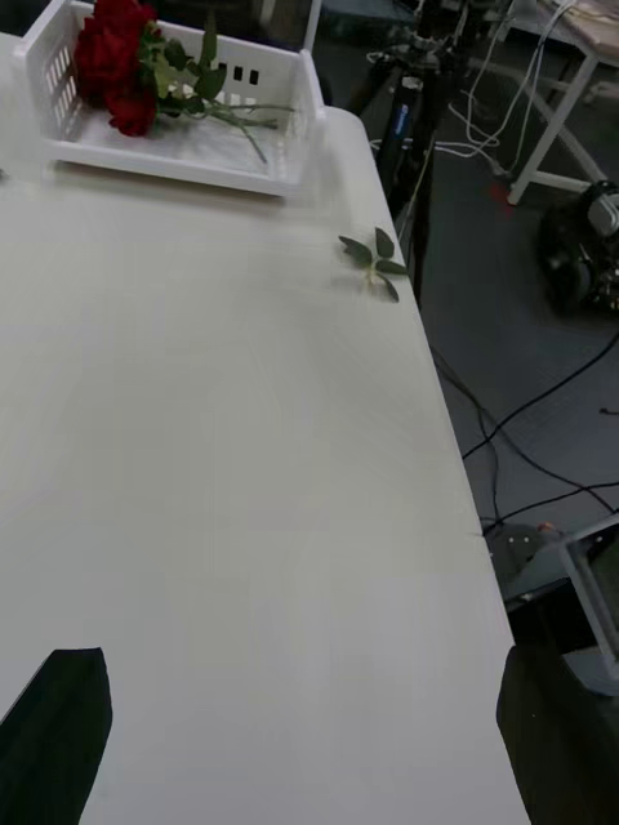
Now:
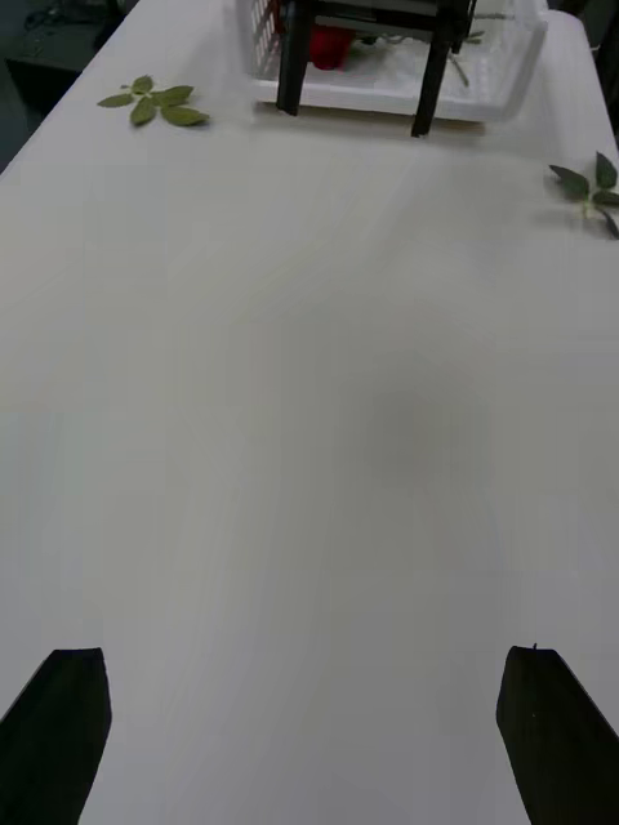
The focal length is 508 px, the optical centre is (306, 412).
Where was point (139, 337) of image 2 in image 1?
out of view
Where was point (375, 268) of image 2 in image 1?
[183, 328]
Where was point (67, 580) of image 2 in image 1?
out of view
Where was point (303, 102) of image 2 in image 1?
[109, 165]
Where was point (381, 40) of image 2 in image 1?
[184, 115]
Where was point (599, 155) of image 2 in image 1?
[377, 229]
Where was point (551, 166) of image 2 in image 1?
[340, 237]
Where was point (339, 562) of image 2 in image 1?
[151, 629]
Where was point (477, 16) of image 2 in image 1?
[272, 105]
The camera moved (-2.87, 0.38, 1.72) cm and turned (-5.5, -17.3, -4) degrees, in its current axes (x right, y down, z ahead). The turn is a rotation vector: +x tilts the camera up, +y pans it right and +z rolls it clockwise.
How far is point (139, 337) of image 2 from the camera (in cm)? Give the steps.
Same point in image 1: out of view, so can't triangulate
Depth by eye ≈ 45.6 cm
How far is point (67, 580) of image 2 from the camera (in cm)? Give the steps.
Same point in image 1: out of view, so can't triangulate
Depth by eye ≈ 34.6 cm
